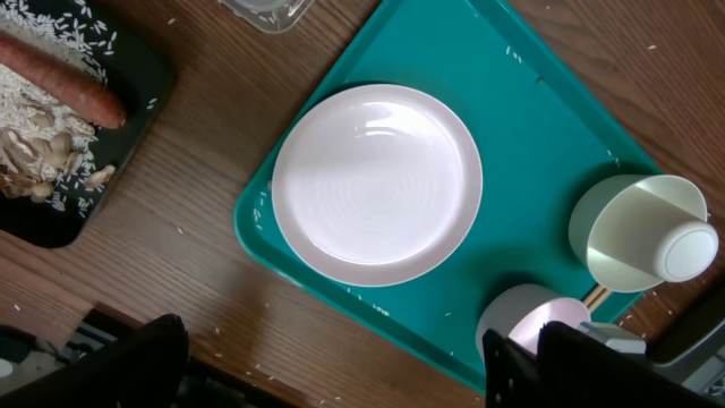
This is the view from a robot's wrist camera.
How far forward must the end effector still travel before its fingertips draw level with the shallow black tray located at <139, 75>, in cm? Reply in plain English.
Moving straight along its axis, the tool tip reaches the level of the shallow black tray located at <139, 75> after 22.8 centimeters.
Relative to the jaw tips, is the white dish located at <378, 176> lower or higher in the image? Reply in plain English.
The white dish located at <378, 176> is higher in the image.
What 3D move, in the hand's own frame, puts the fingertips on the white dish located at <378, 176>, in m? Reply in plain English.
Measured from the fingertips in the gripper's frame, the white dish located at <378, 176> lies 0.013 meters right, 0.052 meters down and 0.243 meters forward.
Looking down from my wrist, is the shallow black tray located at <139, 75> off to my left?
Yes.
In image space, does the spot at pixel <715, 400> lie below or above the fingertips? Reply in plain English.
In the picture, the spot at pixel <715, 400> is below the fingertips.
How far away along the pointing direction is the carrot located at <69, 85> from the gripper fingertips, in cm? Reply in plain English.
The fingertips would draw level with the carrot located at <69, 85> after a forward move of 19.8 centimeters.
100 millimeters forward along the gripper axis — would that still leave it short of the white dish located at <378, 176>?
Yes.
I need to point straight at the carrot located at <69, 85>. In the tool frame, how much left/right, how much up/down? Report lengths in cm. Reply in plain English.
The sideways and vertical offset from the gripper's axis to the carrot located at <69, 85> is 20.9 centimeters left and 3.5 centimeters up.
